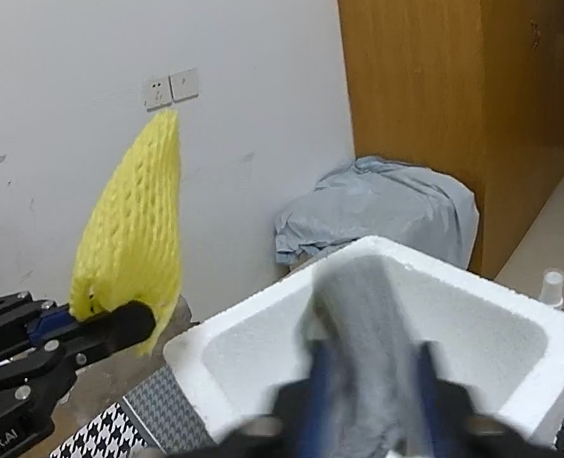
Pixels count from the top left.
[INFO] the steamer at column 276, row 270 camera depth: not in this picture
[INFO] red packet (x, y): not in the image
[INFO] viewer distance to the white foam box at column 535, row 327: 16.6 cm
